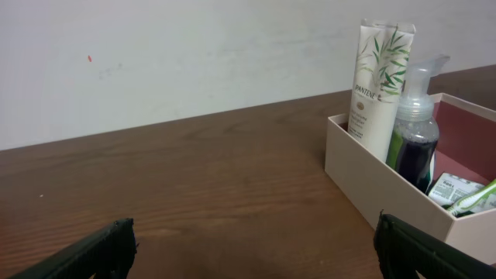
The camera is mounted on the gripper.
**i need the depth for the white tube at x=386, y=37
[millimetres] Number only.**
240

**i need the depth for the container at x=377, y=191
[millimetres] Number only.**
263

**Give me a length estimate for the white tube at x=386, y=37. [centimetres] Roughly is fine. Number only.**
13

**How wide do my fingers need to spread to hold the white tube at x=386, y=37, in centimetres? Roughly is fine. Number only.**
5

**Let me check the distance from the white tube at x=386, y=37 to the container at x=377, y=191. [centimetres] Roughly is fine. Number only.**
15

